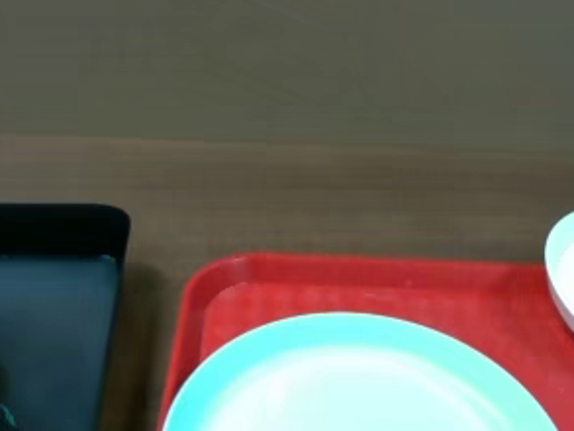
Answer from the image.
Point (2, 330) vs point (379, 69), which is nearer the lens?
point (2, 330)
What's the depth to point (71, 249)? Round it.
around 0.42 m
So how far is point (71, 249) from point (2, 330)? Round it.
around 0.07 m
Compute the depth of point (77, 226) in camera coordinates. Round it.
around 0.41 m
